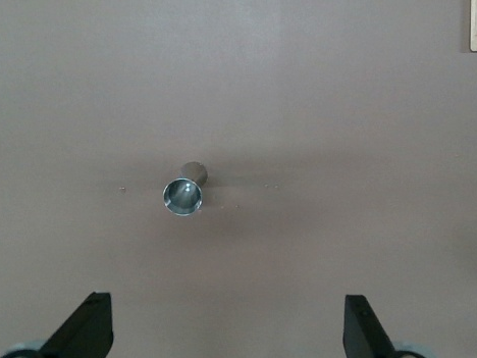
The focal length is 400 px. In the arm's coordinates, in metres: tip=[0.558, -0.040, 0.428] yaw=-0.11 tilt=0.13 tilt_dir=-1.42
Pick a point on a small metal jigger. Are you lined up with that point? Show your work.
Small metal jigger: pixel (182, 195)
Going straight down, the gripper lands at: (238, 130)
Error right in the picture ≈ -0.073 m
Error up in the picture ≈ -0.068 m
Picture right, in the arm's axes = (cos(yaw), sin(yaw)) = (cos(-0.11), sin(-0.11)) = (0.994, -0.110)
Picture up, in the arm's axes = (-sin(yaw), cos(yaw)) = (0.110, 0.994)
Move = error right * picture right + error up * picture up = -0.073 * (0.994, -0.110) + (-0.068) * (0.110, 0.994) = (-0.080, -0.060) m
Goal = tip + move = (0.558, -0.040) + (-0.080, -0.060) = (0.478, -0.100) m
Length of the move = sqrt((-0.080)^2 + (-0.060)^2) = 0.100 m
Lined up (within 0.02 m)? 0.100 >= 0.02, so no
